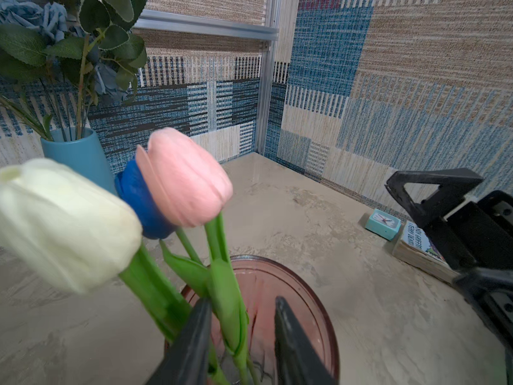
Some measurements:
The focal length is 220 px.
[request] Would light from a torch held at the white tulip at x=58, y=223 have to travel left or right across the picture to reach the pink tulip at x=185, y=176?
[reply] right
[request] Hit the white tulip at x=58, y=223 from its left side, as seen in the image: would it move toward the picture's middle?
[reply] yes
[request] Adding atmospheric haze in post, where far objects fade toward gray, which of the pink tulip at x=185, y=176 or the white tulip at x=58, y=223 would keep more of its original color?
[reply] the white tulip
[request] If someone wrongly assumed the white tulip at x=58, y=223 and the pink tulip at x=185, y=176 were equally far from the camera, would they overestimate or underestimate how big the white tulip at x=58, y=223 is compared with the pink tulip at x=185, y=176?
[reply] overestimate
